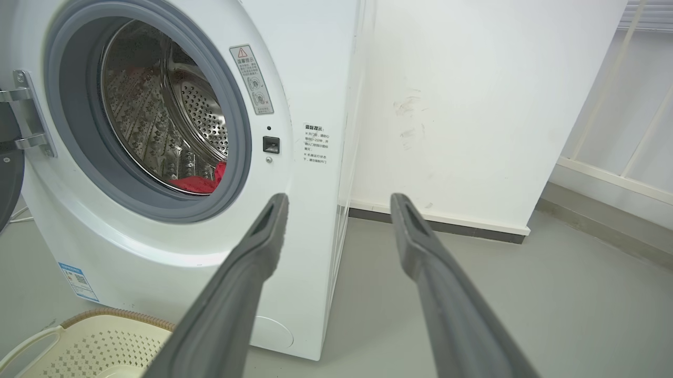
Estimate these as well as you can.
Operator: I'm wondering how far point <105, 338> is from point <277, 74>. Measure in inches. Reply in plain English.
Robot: Looks like 23.2 inches.
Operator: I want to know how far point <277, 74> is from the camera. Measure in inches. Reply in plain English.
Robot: Somewhere near 11.8 inches.
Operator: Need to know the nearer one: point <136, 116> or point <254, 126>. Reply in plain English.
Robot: Point <254, 126>, it seems.
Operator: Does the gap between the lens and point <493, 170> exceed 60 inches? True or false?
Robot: False.
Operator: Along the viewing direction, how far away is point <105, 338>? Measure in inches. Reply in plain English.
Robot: 18.6 inches or so.
